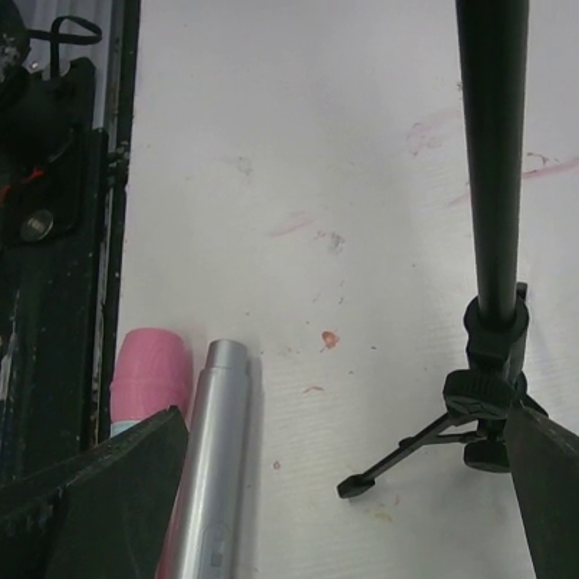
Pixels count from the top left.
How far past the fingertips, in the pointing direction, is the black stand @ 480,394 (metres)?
0.016 m.
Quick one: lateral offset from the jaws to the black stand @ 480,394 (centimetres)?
Right 4.0 cm.
